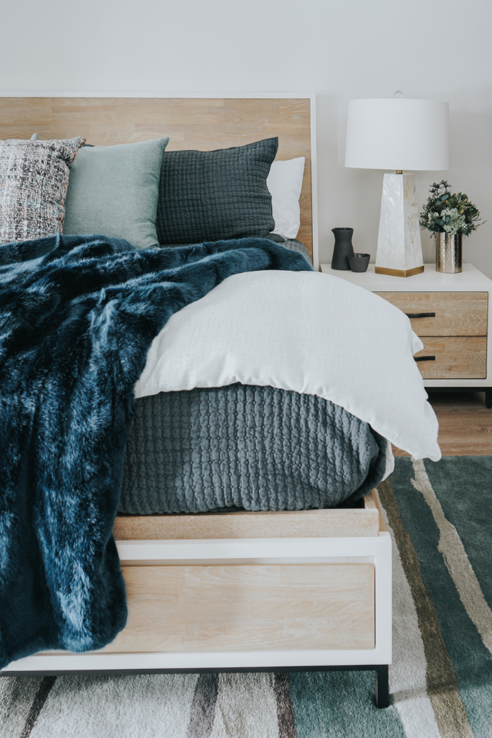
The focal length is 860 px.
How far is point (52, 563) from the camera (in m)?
1.911
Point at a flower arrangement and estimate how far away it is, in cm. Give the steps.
Pixel: (449, 211)
Edge pixels: (426, 203), (481, 224)
Apparent size = sqrt((481 - 426)^2 + (224 - 203)^2) = 59 px
Real size: about 23.3 cm
Distance = focal length * real size / apparent size = 860 * 23.3 / 59 = 339.6 cm
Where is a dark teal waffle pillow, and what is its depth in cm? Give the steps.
Pixel: (215, 194)
Edge pixels: (157, 217), (269, 171)
Apparent size = sqrt((269 - 157)^2 + (217 - 171)^2) = 121 px
Real size: about 43.7 cm
Distance = focal length * real size / apparent size = 860 * 43.7 / 121 = 310.6 cm
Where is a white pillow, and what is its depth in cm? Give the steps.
Pixel: (286, 195)
Edge pixels: (285, 237), (287, 159)
Apparent size = sqrt((287 - 285)^2 + (237 - 159)^2) = 78 px
Real size: about 31.2 cm
Distance = focal length * real size / apparent size = 860 * 31.2 / 78 = 344.0 cm
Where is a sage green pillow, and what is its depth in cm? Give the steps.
Pixel: (116, 191)
Edge pixels: (84, 234), (157, 138)
Apparent size = sqrt((157 - 84)^2 + (234 - 138)^2) = 121 px
Real size: about 40.9 cm
Distance = focal length * real size / apparent size = 860 * 40.9 / 121 = 290.7 cm
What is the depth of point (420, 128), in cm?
322.2
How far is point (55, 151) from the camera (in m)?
2.837
